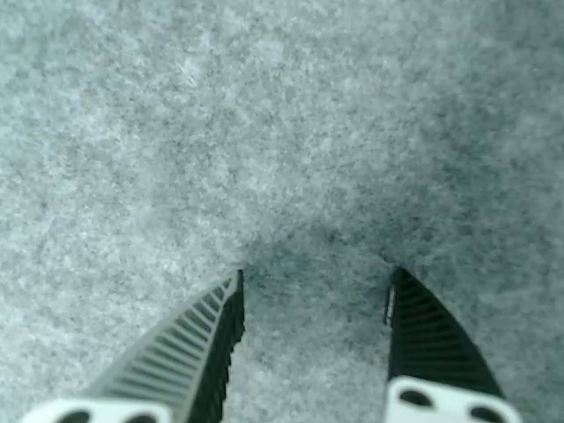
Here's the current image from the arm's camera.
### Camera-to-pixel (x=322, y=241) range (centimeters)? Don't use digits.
twelve centimetres

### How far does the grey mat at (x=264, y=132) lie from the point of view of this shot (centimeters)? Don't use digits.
eleven centimetres

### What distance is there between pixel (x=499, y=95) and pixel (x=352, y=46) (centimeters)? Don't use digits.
four centimetres

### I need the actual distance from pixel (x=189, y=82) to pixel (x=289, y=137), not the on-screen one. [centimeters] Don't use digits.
three centimetres

